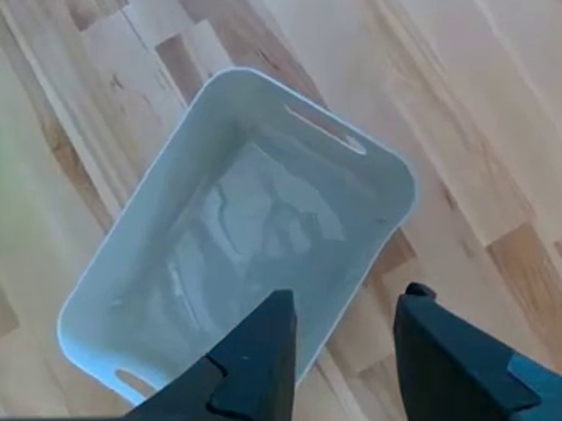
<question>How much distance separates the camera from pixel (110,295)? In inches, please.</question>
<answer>13.6 inches</answer>
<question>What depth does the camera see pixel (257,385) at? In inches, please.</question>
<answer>2.6 inches</answer>
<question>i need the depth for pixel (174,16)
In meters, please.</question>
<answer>0.390 meters</answer>
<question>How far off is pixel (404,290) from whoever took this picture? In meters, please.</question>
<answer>0.360 meters</answer>
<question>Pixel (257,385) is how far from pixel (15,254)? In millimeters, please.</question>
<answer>364 millimeters</answer>
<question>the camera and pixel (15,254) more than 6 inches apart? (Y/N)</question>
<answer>Y</answer>
